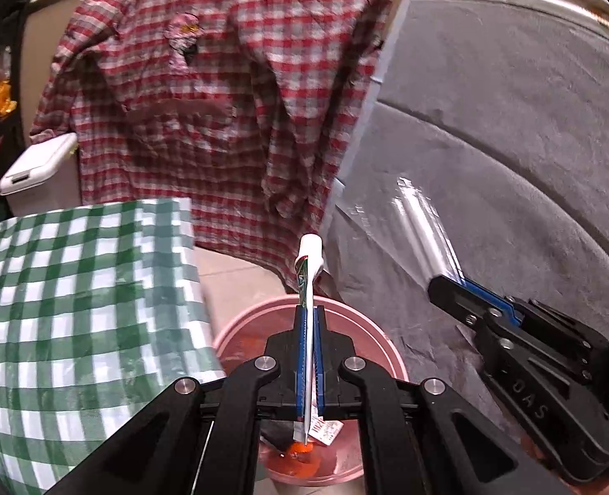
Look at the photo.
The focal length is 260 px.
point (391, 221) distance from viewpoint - 0.35 m
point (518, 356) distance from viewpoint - 0.06 m
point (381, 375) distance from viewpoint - 0.07 m
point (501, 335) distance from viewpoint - 0.08 m
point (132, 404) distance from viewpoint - 0.16 m
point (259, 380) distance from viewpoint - 0.07 m
